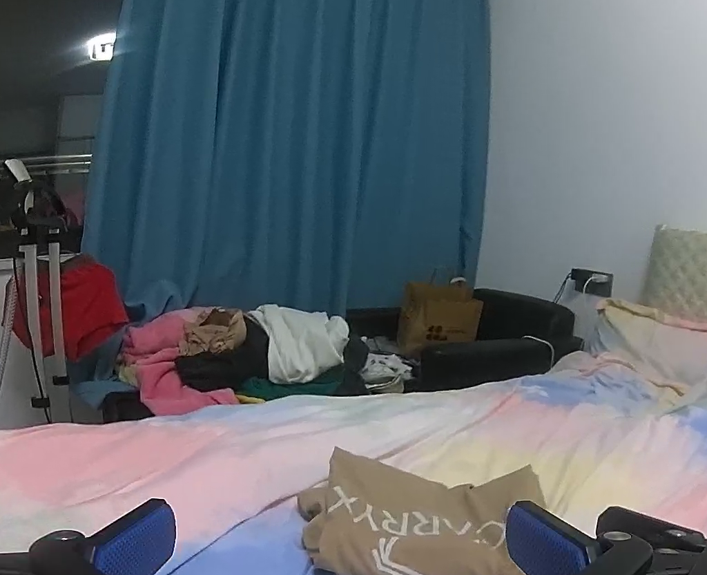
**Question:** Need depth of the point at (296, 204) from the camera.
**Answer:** Close to 1.94m.

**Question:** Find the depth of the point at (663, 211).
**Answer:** Roughly 1.51m from the viewpoint.

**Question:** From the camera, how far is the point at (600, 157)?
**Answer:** Roughly 1.75m from the viewpoint.

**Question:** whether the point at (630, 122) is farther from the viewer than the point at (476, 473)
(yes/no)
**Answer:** Yes.

